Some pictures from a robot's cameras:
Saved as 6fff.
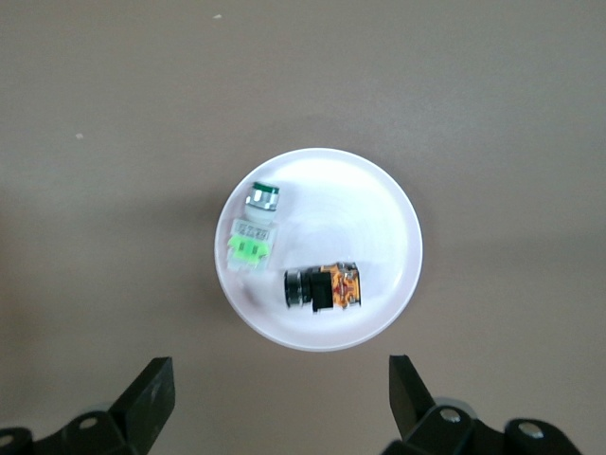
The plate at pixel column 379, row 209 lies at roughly 33.1 centimeters from the camera.
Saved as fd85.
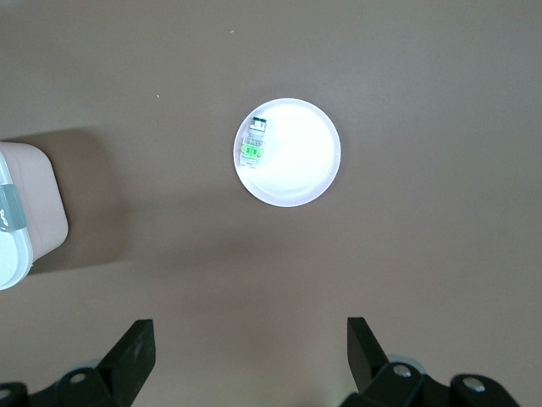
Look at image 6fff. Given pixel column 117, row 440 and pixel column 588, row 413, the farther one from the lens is pixel column 588, row 413.
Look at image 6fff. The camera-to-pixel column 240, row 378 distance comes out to 37.2 centimeters.
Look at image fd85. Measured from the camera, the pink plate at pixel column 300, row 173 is 58.2 centimeters away.
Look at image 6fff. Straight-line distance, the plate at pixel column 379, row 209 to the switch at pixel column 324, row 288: 8.7 centimeters.
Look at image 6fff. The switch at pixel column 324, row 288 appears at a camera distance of 32.2 centimeters.
